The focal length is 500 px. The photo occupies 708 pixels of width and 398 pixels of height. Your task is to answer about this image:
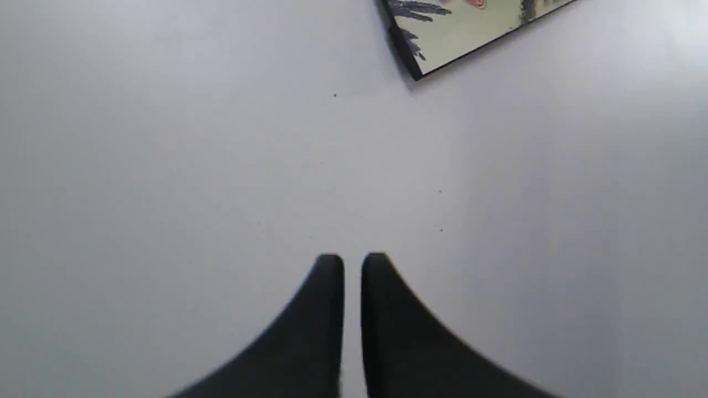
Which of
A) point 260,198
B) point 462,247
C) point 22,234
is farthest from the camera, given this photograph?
point 462,247

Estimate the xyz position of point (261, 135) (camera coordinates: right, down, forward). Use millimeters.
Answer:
(-39, -16, 223)

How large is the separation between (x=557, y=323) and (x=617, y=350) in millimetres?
54

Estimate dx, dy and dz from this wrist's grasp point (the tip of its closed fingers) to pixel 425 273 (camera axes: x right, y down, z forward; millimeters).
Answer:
(38, 24, 133)

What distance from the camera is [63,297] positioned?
18.6cm

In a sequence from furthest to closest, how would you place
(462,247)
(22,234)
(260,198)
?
1. (462,247)
2. (260,198)
3. (22,234)

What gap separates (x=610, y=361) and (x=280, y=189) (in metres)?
0.24

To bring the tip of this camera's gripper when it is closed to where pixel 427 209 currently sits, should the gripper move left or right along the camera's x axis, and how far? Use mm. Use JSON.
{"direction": "right", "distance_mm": 40}

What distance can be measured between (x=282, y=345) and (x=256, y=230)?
146mm

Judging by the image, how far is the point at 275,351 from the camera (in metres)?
0.07

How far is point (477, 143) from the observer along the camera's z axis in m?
0.27

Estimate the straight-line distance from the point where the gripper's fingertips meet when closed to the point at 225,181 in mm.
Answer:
110

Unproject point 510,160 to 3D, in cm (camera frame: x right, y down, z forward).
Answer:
(9.2, -0.5, 28.3)

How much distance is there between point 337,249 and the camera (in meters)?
0.23

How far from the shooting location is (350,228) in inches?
9.38

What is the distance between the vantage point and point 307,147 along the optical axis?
9.13 inches

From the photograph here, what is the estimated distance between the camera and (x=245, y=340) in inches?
8.41

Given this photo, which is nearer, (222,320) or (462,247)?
(222,320)

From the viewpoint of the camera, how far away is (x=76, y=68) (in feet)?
0.63

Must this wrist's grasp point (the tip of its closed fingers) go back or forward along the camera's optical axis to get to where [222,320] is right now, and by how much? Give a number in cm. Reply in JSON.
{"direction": "forward", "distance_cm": 8.8}

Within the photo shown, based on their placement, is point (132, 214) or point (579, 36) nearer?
point (132, 214)

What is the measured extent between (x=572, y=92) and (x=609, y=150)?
0.05 meters

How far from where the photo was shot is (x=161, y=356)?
19.9 centimetres

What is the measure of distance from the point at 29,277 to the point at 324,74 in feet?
0.48

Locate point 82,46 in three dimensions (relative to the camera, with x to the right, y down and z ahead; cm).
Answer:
(-10.3, -4.8, 19.4)

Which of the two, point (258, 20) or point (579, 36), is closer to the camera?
point (258, 20)

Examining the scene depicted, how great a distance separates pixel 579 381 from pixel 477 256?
10.5 centimetres
